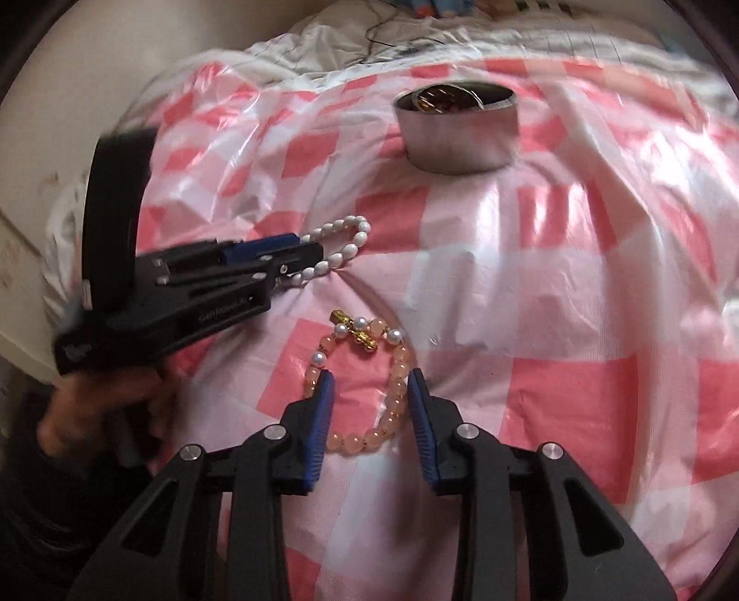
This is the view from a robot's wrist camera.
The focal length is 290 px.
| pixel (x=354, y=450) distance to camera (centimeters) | 11 |
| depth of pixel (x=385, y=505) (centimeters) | 9 |
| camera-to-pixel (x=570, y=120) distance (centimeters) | 15 |
